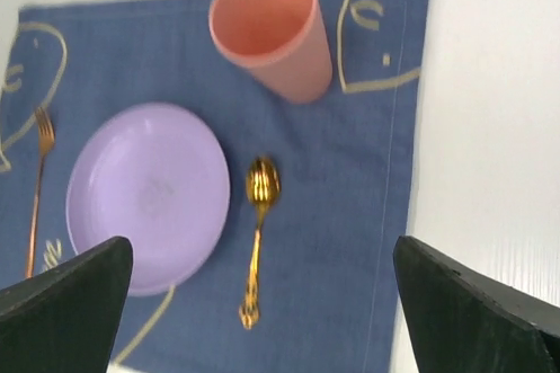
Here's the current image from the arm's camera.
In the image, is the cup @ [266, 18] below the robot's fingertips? No
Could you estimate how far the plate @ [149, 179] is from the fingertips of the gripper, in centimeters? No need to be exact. 36cm
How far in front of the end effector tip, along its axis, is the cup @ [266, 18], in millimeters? 283mm
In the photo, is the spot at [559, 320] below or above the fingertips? Below
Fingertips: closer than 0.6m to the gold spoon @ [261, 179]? Yes
